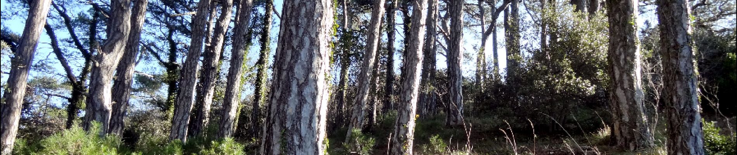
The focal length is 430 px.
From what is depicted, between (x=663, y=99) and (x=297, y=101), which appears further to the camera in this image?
(x=663, y=99)

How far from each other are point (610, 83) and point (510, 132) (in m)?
4.19

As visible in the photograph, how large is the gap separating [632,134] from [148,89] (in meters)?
19.3

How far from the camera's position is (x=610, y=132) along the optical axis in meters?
7.64

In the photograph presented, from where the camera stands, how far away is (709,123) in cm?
550

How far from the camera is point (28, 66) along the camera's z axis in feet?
27.8

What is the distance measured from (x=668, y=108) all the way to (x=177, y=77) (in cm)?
1632

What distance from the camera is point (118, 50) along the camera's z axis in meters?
8.26

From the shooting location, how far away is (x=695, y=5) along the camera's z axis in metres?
13.1

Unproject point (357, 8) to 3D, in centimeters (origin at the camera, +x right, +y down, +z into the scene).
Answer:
(-42, -271, 1689)

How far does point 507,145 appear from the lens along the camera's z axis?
955cm

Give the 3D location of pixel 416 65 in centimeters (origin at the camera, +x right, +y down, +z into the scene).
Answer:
(84, -21, 762)

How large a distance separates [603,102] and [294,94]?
935cm

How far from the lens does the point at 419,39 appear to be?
25.3 feet

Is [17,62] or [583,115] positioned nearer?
[17,62]

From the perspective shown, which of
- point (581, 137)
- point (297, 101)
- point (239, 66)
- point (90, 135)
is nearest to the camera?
point (297, 101)

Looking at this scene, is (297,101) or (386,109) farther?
(386,109)

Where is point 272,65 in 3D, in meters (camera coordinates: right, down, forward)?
(-3.10, -0.40, 13.93)

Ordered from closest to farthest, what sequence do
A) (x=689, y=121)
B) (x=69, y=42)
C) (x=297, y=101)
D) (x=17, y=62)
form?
(x=297, y=101)
(x=689, y=121)
(x=17, y=62)
(x=69, y=42)

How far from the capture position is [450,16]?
14.4 meters

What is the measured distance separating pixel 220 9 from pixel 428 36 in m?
8.27

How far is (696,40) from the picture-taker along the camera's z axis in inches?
523

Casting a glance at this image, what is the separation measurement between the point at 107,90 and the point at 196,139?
2065mm
